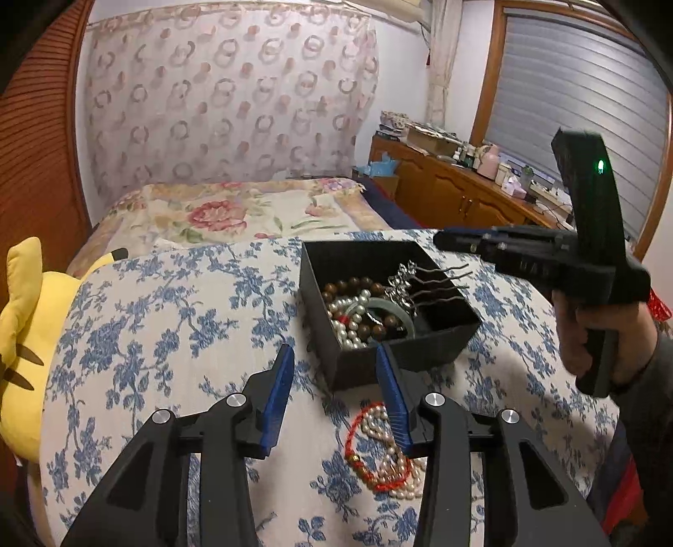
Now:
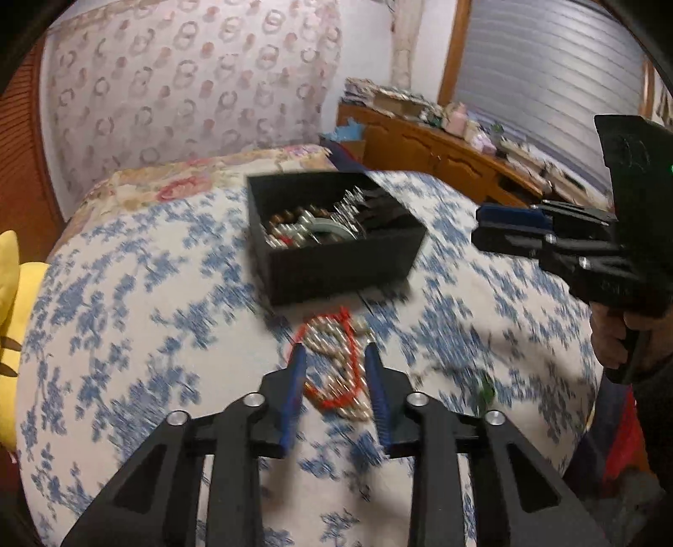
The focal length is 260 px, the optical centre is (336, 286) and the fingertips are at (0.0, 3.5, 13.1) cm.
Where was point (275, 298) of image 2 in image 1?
[334, 383]
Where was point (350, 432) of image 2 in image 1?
[396, 508]
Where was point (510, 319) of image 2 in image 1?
[539, 396]
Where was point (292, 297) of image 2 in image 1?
[350, 382]
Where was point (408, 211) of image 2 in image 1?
[462, 296]
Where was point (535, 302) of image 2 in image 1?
[561, 376]
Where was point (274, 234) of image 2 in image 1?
[331, 311]
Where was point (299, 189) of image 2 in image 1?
[355, 259]
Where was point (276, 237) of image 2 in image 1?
[334, 315]
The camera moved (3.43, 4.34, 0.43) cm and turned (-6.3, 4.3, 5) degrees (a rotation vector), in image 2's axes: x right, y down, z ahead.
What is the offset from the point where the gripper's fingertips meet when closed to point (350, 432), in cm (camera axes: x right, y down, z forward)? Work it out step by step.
Match in image 1: (396, 508)
Lens distortion: too large to triangulate
Depth: about 13.4 cm
Right of the camera: about 0.8 cm
Down from the camera: about 8.5 cm
From the fingertips = (right, down, depth) - fingertips = (0.8, 8.5, 13.4) - (0.0, 3.5, 13.1) = (0.8, 5.0, 0.3) cm
Would closing now pinch that exact spot? no
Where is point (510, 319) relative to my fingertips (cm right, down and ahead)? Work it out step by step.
Match in image 1: (539, 396)
Lens distortion: too large to triangulate
Depth: about 21.9 cm
Right of the camera: about 17.8 cm
Down from the camera: about 3.3 cm
From the fingertips = (right, down, depth) - fingertips = (17.8, 3.3, 21.9) - (0.0, 3.5, 13.1) = (17.8, -0.2, 8.8) cm
Would closing now pinch that exact spot? no
